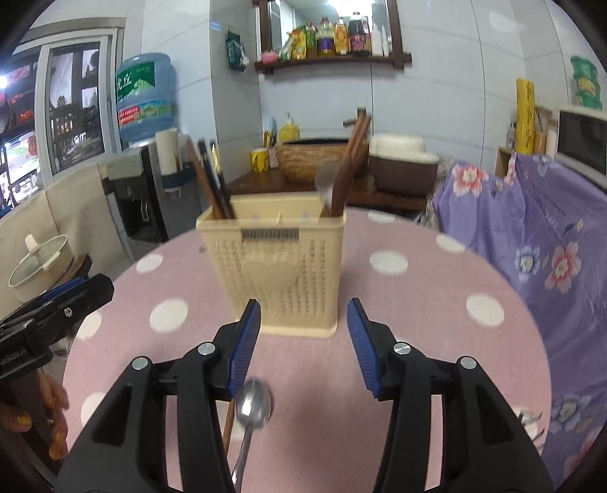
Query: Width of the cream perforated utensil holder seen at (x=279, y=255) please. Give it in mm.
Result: That'd be about 130 mm.
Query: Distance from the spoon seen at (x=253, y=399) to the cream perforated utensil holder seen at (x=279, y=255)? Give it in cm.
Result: 14.3 cm
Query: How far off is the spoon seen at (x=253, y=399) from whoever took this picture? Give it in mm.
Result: The depth is 184 mm.
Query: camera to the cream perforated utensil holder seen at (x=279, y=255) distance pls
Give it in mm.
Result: Approximately 214 mm.
